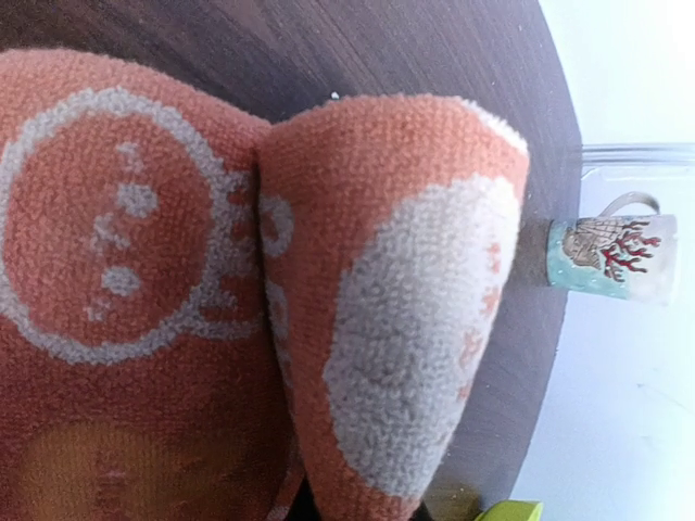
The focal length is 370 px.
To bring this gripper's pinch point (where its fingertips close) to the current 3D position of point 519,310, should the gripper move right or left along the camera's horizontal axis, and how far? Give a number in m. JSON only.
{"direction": "right", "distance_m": 0.136}

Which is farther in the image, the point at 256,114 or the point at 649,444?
the point at 649,444

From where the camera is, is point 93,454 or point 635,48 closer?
point 93,454

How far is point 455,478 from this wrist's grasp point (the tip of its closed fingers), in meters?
0.182

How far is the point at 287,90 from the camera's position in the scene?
106 mm

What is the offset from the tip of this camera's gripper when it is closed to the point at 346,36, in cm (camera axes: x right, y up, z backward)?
(-0.4, 13.8, -3.0)

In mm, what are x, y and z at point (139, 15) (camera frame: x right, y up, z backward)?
(-54, 62, -69)

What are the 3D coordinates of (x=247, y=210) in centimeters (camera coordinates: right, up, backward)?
(-2.1, 1.0, -7.1)

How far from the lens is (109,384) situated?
54 millimetres

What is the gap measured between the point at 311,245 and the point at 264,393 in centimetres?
4.3

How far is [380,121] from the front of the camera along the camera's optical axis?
5.2cm

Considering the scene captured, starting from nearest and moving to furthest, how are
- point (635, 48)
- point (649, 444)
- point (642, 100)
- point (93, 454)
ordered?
point (93, 454) → point (649, 444) → point (635, 48) → point (642, 100)

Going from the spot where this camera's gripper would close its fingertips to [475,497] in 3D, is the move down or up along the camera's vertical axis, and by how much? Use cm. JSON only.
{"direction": "down", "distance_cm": 15.8}

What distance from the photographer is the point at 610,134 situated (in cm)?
53.0

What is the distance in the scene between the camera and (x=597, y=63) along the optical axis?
1.394 ft

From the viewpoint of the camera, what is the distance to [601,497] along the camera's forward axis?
1.083 ft

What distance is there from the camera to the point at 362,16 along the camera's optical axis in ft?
0.416

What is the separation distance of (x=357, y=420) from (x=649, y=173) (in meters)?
0.740

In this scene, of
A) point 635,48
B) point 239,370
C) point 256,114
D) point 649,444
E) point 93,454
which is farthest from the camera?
point 635,48

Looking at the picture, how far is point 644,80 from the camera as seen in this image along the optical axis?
15.88 inches

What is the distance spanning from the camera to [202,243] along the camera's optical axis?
0.214ft

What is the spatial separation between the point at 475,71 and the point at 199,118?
0.653 feet

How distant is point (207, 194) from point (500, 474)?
0.386 m

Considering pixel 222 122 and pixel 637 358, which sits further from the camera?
pixel 637 358

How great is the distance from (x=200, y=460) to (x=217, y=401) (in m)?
0.015

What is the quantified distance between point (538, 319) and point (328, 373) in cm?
34.1

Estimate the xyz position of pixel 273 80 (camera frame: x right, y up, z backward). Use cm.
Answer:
(-2.4, 5.4, -10.1)
